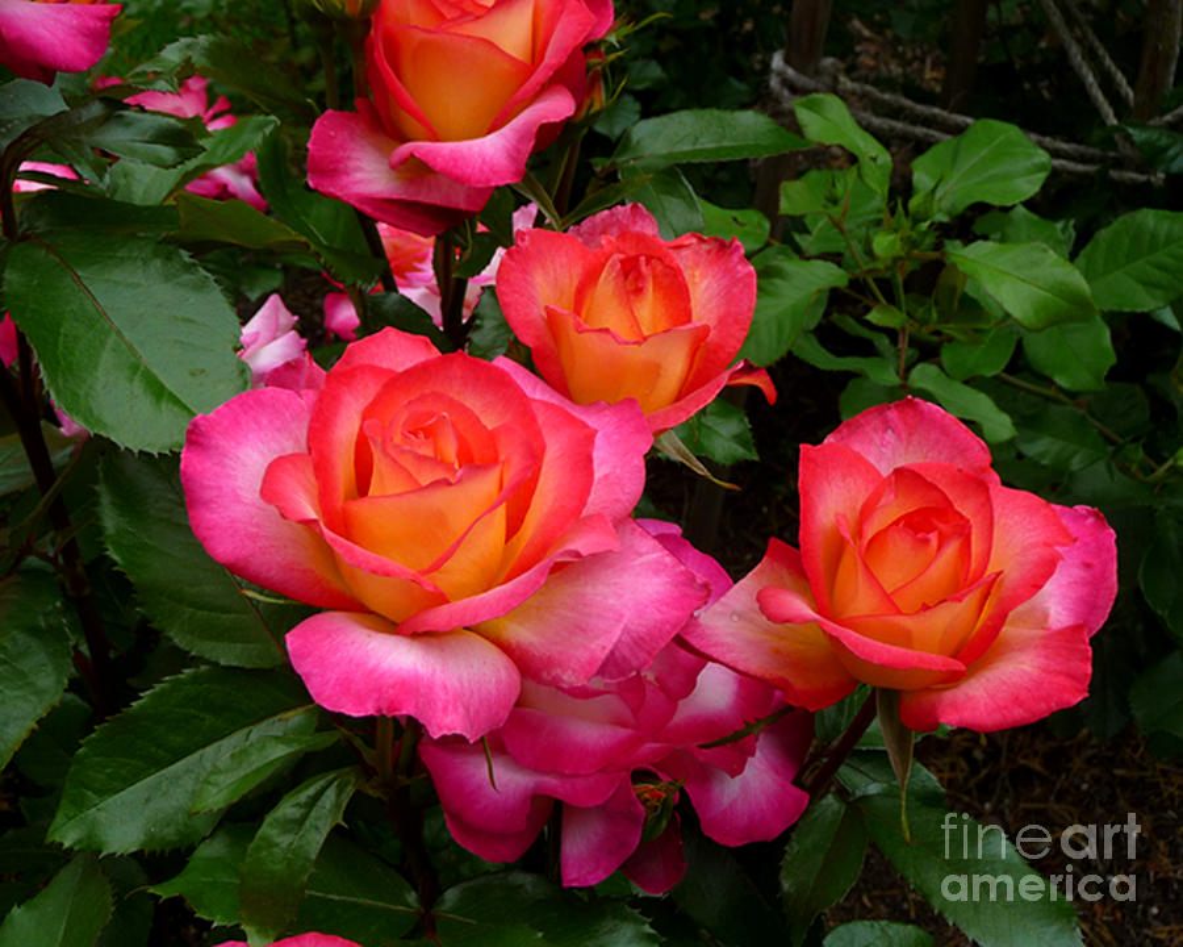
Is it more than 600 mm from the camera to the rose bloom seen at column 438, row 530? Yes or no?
No.
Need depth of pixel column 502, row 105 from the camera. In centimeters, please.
43.3
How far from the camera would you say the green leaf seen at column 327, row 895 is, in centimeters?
44.3
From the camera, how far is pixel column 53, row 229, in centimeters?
48.5
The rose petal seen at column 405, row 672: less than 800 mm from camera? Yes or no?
Yes.
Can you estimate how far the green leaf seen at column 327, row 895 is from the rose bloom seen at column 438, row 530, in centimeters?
12.7
